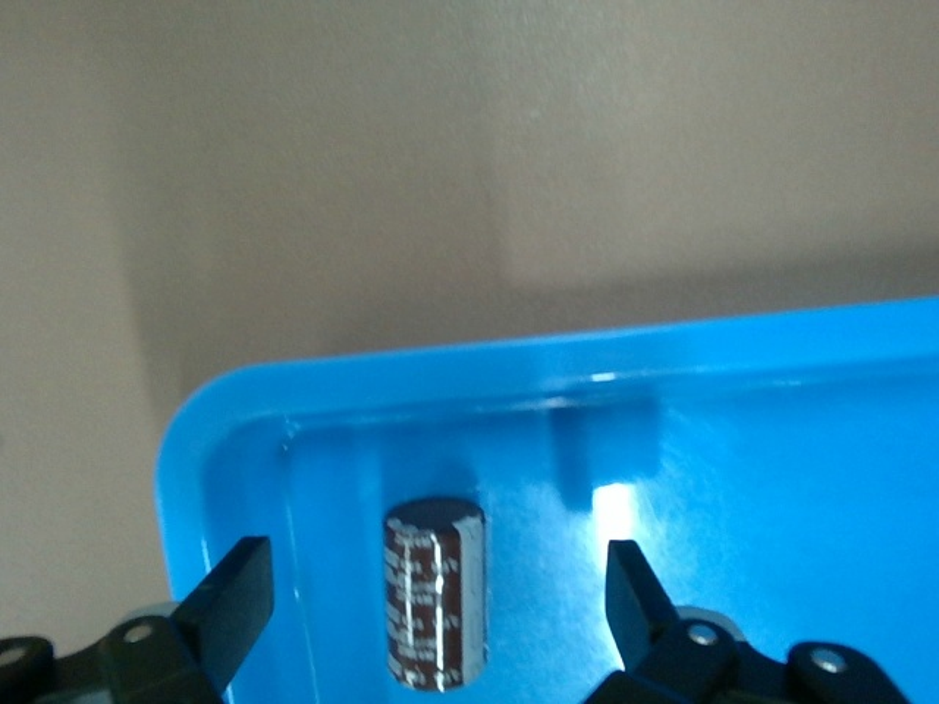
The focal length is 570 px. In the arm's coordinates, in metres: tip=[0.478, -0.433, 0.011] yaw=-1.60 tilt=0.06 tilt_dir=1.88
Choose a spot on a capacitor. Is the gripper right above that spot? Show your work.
Capacitor: pixel (436, 594)
Spot straight below the gripper: (438, 573)
Error right in the image ≈ 0.001 m
Error up in the image ≈ 0.000 m
Image right, in the arm's axes = (cos(yaw), sin(yaw)) = (cos(-1.60), sin(-1.60)) = (-0.029, -1.000)
Image up, in the arm's axes = (-sin(yaw), cos(yaw)) = (1.000, -0.029)
Move = error right · image right + error up · image up = 0.001 · (-0.029, -1.000) + 0.000 · (1.000, -0.029) = (0.000, -0.001) m
Target = tip + move = (0.478, -0.433) + (0.000, -0.001) = (0.478, -0.434) m
Distance to move = √(0.000² + (-0.001)²) = 0.001 m
Lined up (within 0.02 m)? 0.001 < 0.02, so yes
